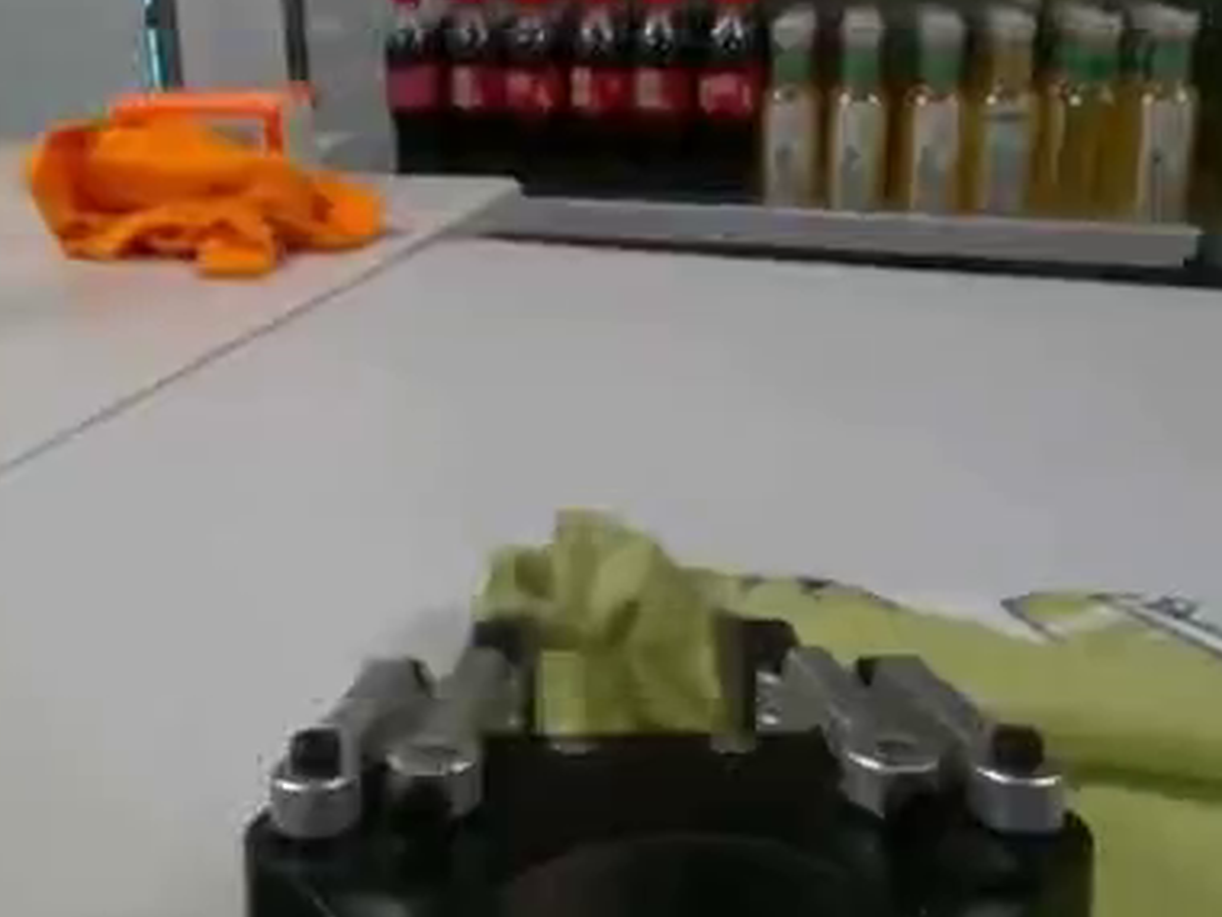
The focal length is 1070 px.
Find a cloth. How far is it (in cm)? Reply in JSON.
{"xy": [149, 188], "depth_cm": 73.4}
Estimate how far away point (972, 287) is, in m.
0.615
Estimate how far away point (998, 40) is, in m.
1.066
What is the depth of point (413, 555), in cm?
32.8
